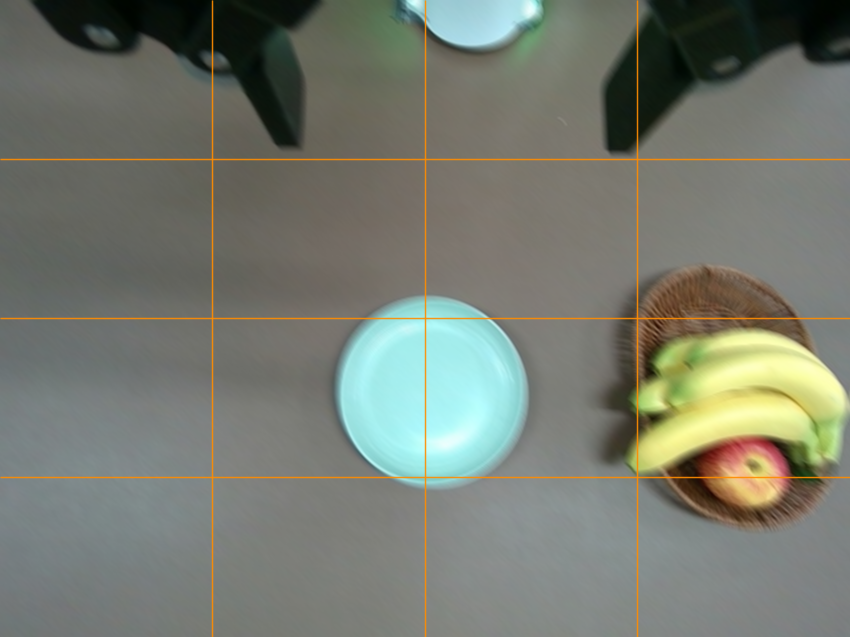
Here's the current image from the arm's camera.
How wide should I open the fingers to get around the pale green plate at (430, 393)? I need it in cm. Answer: 19.8
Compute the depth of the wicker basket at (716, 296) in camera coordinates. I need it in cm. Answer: 59.5
